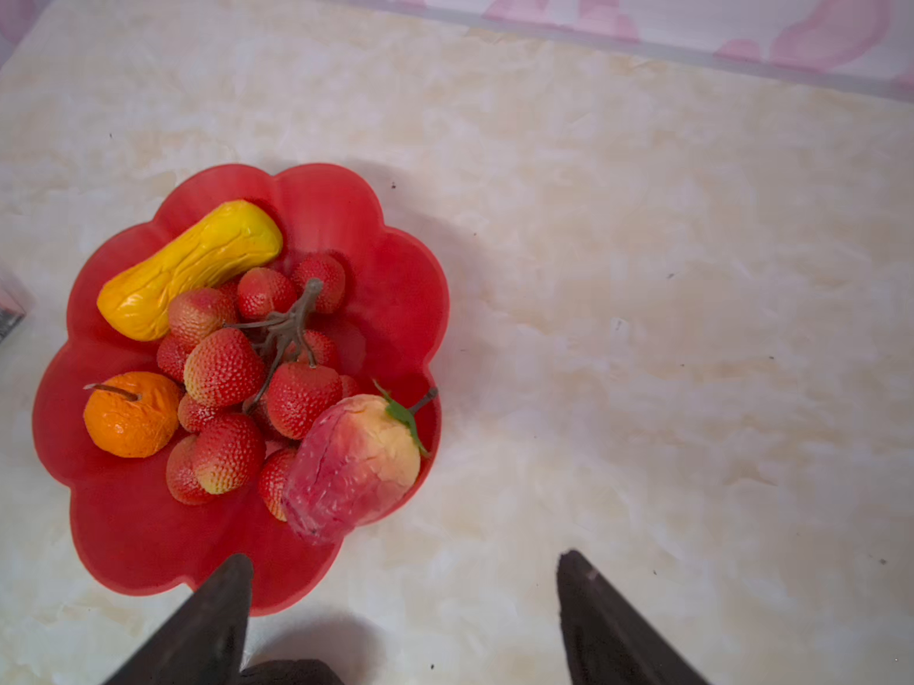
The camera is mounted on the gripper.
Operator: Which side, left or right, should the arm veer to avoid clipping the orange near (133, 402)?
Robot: right
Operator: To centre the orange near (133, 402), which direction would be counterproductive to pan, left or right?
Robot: right
